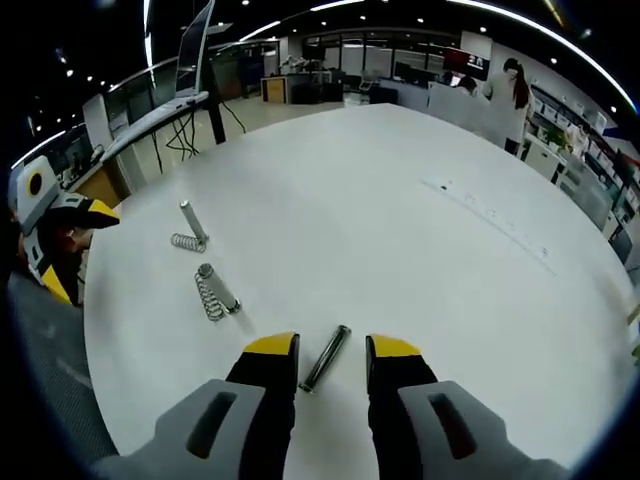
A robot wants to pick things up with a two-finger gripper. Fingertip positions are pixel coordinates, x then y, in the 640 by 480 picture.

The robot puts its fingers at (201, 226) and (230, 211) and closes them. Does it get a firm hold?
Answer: No

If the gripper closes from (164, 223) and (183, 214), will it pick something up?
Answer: No

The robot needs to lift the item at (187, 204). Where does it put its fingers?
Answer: [[189, 238], [198, 211]]

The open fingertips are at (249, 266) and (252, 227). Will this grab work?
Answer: No

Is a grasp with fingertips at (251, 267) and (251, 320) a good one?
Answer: No

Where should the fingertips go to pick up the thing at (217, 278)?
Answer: [[218, 319], [221, 268]]

